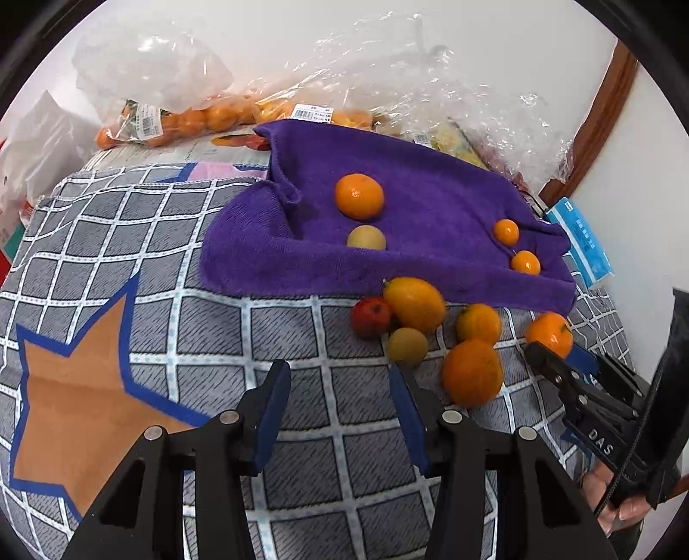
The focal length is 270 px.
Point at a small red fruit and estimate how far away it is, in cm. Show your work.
Pixel: (371, 315)
Endpoints: (351, 318), (391, 318)
Size in the image = 391 - 351 = 40 px
True size ≈ 2.3 cm
Depth = focal length · true size / size in the image = 270 · 2.3 / 40 = 15.5 cm
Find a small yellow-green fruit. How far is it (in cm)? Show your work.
Pixel: (364, 236)
Endpoints: (349, 234), (385, 238)
Size in the image = √((385 - 349)² + (238 - 234)²) = 36 px
True size ≈ 2.4 cm
Depth = focal length · true size / size in the image = 270 · 2.4 / 36 = 18.0 cm
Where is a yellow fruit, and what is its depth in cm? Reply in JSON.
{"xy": [417, 304], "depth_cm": 15.2}
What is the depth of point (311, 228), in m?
0.193
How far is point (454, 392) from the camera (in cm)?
13.7
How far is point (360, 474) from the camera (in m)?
0.109
